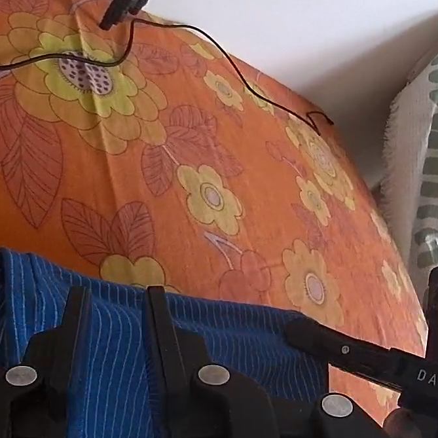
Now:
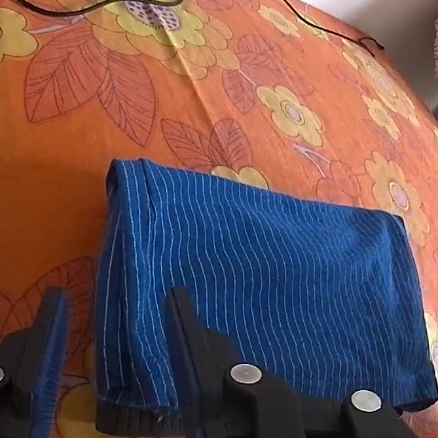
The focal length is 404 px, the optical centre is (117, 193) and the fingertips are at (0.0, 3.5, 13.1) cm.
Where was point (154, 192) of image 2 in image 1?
[40, 282]
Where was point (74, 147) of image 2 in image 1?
out of view
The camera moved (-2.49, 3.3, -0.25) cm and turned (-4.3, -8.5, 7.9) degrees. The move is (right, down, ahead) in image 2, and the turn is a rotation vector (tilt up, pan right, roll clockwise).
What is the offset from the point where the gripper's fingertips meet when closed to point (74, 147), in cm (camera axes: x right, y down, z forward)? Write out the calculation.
Same point in image 1: out of view, so can't triangulate
Depth by eye ≈ 21.3 cm
Right of the camera = (x − centre x) × depth / focal length = (74 − 117) × 21.3 / 404 = -2.3 cm
Down from the camera = (y − centre y) × depth / focal length = (147 − 193) × 21.3 / 404 = -2.4 cm
From the fingertips = (right, down, depth) − fingertips = (-2.3, -2.4, 21.3) − (0.0, 3.5, 13.1) = (-2.3, -5.9, 8.2) cm
Between the fingers? no
